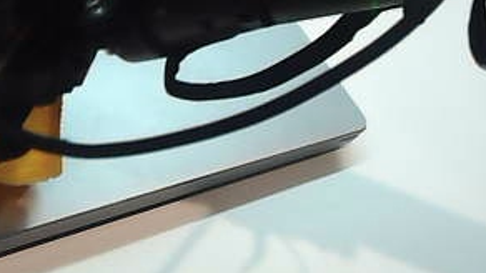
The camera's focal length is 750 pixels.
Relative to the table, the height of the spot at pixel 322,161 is 0cm.
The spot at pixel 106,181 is 2cm above the table.
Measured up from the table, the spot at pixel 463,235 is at 0cm.
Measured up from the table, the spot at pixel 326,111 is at 2cm.
